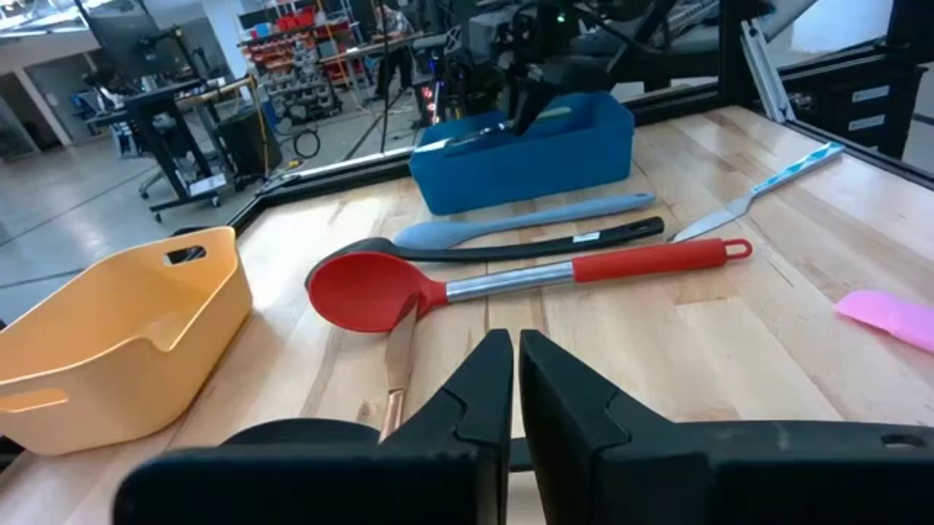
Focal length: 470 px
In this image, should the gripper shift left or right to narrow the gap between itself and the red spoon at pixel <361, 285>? left
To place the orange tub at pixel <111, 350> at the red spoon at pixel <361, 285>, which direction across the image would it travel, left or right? right
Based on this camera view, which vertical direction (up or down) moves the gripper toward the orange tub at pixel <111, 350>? down
